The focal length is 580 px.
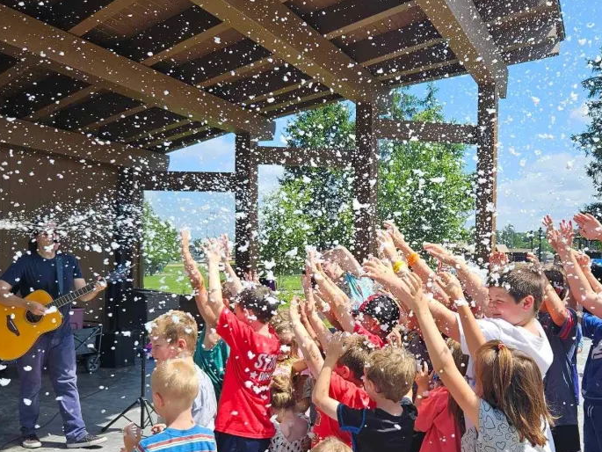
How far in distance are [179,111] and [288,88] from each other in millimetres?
1387

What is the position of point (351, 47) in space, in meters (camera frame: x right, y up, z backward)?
(0.58, 1.96, -6.59)

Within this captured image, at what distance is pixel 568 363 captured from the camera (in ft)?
11.1

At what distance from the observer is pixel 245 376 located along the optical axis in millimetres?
3117

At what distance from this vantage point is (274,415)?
3033 millimetres

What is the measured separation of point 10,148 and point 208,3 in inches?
262

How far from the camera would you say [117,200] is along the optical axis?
38.3ft

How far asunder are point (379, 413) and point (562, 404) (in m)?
1.44

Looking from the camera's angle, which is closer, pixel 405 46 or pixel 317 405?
pixel 317 405

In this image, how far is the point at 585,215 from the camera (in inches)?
121

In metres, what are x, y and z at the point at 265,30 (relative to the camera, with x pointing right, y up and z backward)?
(-0.30, 1.70, -5.25)

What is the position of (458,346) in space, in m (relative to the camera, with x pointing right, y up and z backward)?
(0.81, -0.62, -2.87)

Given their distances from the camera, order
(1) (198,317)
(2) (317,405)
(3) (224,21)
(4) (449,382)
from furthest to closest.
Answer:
(1) (198,317) → (3) (224,21) → (2) (317,405) → (4) (449,382)

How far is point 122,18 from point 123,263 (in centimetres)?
709

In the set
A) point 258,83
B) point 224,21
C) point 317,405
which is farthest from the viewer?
point 258,83

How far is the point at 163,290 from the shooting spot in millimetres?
10480

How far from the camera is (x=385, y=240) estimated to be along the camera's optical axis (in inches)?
133

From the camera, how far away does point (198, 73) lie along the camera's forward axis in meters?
7.25

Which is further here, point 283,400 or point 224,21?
point 224,21

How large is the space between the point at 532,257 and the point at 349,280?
158cm

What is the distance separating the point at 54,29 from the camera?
5.82 meters

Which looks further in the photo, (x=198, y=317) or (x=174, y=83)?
(x=198, y=317)

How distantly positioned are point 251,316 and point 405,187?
106 feet
